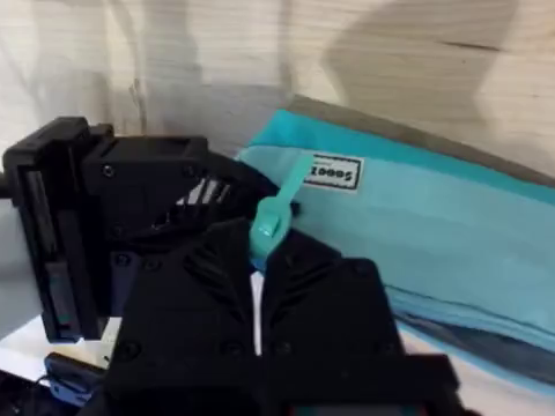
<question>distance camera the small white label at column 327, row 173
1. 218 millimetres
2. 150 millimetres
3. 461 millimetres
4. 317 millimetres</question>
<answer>1</answer>
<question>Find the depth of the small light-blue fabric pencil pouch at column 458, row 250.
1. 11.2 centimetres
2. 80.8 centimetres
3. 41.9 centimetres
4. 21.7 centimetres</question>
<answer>4</answer>
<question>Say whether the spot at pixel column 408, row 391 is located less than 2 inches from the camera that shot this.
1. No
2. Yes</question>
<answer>1</answer>
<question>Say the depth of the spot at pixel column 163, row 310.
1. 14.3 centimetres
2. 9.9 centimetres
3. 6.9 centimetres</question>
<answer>1</answer>
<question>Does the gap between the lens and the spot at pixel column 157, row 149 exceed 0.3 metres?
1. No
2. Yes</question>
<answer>1</answer>
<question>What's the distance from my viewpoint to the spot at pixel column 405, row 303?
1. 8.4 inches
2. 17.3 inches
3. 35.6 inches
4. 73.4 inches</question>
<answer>1</answer>
